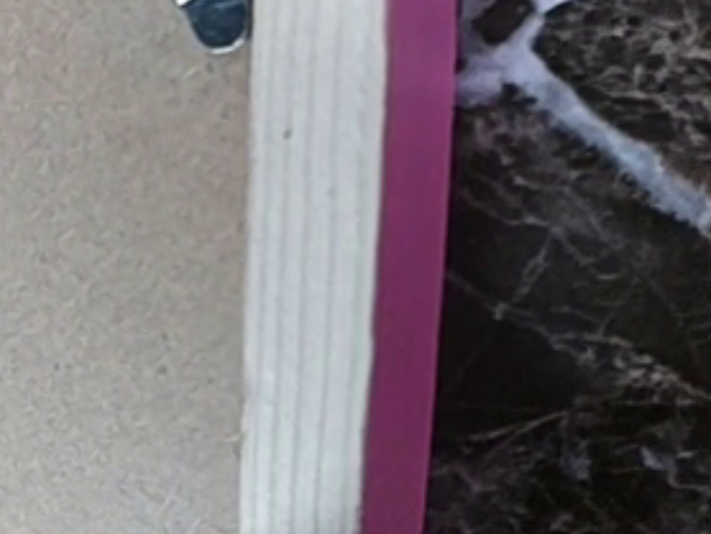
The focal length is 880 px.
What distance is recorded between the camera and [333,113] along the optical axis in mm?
81

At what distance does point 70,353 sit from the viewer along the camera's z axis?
0.384 ft

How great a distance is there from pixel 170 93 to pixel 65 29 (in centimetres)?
2.0

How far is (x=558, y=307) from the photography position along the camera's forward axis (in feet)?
0.307

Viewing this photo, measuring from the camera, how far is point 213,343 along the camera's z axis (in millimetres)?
106

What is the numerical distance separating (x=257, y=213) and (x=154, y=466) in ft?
0.149

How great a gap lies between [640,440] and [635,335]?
0.038ft

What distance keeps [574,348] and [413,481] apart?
0.074 feet

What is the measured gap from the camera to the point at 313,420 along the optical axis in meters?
0.086

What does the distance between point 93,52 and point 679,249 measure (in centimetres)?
7.6

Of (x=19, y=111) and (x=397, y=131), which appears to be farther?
(x=19, y=111)

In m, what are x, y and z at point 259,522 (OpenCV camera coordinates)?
(-0.010, 0.027, 0.090)

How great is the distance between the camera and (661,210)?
3.44 inches

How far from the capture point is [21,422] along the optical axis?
0.123 metres

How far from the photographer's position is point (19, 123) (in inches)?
4.57

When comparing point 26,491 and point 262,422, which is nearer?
point 262,422

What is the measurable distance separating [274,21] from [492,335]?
0.042 meters

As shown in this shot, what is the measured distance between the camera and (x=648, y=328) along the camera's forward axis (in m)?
0.089

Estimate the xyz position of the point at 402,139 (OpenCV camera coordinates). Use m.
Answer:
(0.005, -0.012, 0.083)

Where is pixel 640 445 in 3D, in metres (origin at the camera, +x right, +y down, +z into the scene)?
(0.031, 0.020, 0.091)

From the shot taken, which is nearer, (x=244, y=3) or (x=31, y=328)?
(x=244, y=3)
